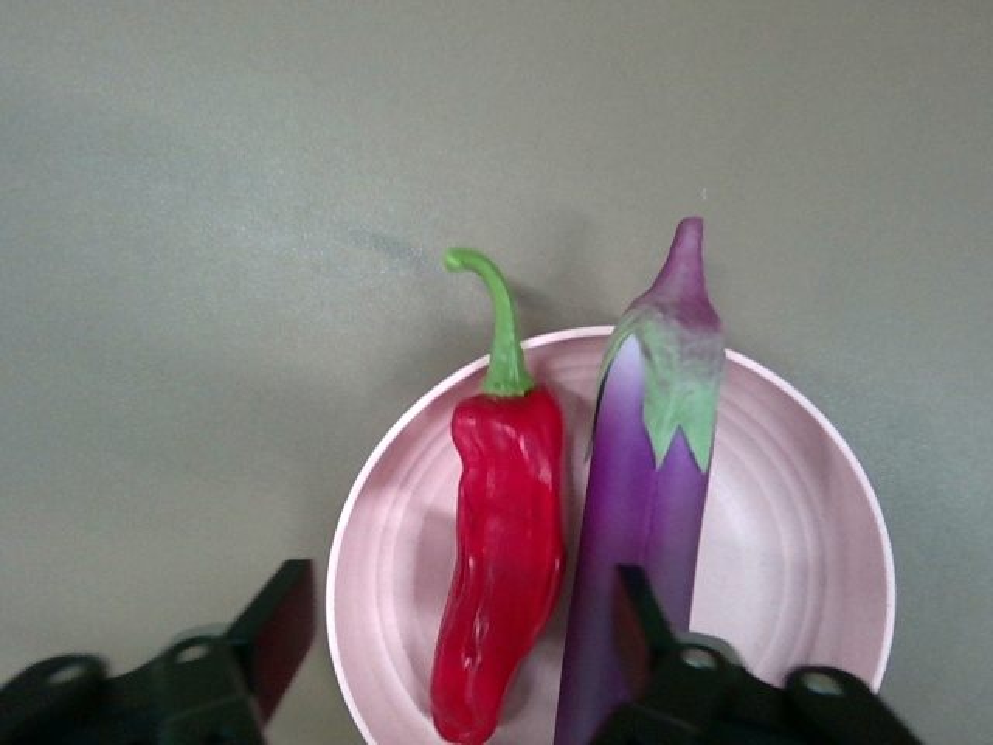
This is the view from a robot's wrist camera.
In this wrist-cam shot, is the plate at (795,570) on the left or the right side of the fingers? Right
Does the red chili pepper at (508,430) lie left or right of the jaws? Right
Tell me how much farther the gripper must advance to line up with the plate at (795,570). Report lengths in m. 0.06 m
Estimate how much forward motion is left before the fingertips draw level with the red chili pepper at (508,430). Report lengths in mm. 26 mm
